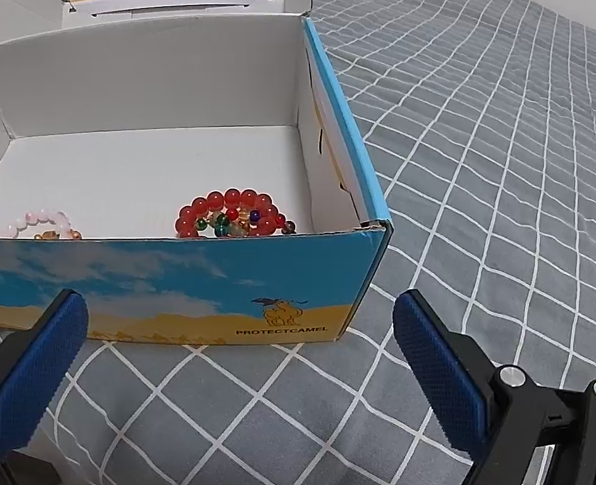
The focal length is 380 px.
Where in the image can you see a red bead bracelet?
(235, 211)

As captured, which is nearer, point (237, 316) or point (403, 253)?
point (237, 316)

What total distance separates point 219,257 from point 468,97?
0.47 m

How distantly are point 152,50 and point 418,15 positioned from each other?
688mm

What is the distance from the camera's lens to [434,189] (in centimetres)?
33.1

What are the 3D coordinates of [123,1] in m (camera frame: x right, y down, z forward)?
(-0.250, -0.350, 0.431)

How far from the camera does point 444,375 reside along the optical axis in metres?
0.09

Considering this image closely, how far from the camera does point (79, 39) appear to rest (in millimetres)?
260

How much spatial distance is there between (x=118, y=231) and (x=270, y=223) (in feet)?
0.40

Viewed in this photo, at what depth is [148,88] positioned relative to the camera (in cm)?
31.6

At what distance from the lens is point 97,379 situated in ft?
0.67

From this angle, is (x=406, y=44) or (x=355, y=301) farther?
(x=406, y=44)

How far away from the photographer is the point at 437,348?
0.09m

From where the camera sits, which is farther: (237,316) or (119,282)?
(237,316)

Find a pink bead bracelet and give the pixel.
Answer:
[44, 218]

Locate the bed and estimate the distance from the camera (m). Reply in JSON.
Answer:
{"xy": [543, 189], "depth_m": 0.354}

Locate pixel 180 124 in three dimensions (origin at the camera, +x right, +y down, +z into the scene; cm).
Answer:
(-11.7, -11.7, 35.5)

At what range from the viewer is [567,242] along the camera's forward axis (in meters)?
0.30

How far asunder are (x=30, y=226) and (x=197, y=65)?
0.685 feet

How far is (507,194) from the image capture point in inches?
13.36
